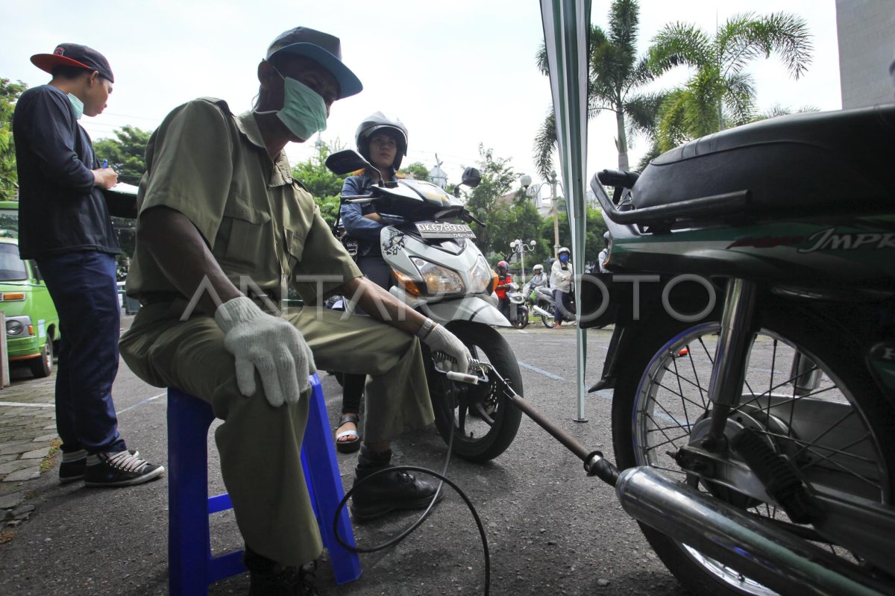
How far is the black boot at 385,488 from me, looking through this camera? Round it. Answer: It's roughly 171 centimeters from the lens.
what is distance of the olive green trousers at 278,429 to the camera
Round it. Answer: The olive green trousers at 278,429 sits about 115 centimeters away.
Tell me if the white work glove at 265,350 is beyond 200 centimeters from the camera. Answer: no
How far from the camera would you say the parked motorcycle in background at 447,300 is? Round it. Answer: The parked motorcycle in background at 447,300 sits about 221 centimeters away.
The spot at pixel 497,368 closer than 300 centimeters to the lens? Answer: yes
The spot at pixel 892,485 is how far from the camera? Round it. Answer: Maybe 102 centimeters.
